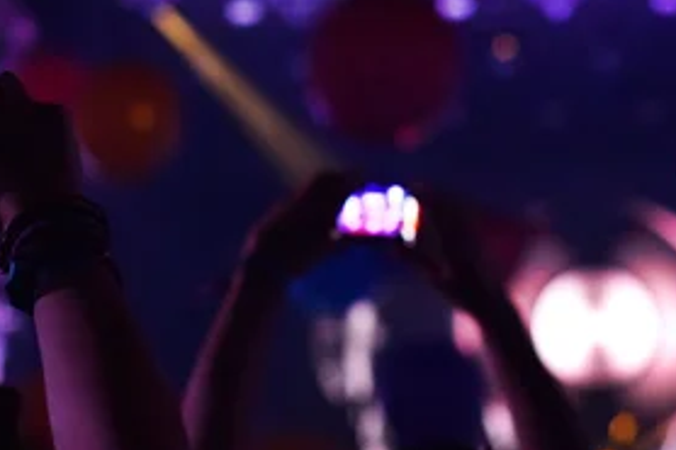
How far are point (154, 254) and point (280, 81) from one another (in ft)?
2.87

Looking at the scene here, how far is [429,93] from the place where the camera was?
4350mm

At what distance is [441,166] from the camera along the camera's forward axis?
769 centimetres

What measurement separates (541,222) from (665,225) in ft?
1.81

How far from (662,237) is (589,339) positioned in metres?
0.54

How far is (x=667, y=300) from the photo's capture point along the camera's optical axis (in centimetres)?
776

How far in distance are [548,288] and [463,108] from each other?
0.83 meters

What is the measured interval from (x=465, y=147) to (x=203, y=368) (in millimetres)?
5979

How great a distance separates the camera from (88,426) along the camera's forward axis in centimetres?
100

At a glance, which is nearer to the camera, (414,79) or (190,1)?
(414,79)

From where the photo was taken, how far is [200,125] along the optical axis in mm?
7532

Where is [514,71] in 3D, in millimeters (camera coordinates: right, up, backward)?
(739, 643, -7684)

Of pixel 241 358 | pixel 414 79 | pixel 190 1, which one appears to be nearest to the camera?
pixel 241 358

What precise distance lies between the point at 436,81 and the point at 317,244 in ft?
8.49

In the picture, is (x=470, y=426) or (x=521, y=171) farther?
(x=521, y=171)

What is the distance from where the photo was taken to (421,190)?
1.85 metres

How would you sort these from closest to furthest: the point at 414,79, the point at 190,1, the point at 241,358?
the point at 241,358 < the point at 414,79 < the point at 190,1

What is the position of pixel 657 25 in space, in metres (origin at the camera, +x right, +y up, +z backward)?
(1.33, 0.83, -7.61)

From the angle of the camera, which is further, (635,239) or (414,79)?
(635,239)

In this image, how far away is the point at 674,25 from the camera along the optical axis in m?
7.61

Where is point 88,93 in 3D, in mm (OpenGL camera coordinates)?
(-702, 369, -5132)

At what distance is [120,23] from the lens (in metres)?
7.30

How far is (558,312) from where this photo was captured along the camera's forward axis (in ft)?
25.0
